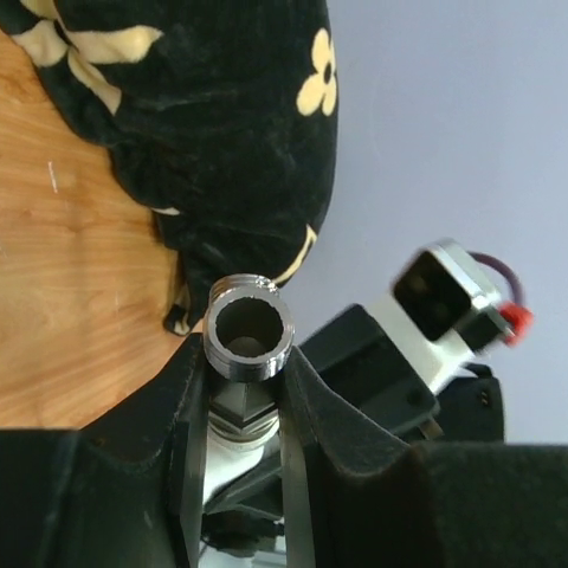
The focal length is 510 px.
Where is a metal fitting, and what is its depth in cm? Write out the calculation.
Position in the image: (249, 331)
Edges: (249, 275), (249, 382)
Span in pixels = 382 - 275 = 107 px
Physical span ≈ 2.8 cm
Depth = focal length · physical span / span in pixels = 510 · 2.8 / 107 = 13.3 cm
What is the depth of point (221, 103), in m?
0.44
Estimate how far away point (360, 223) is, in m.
0.80
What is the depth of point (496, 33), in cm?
71.3
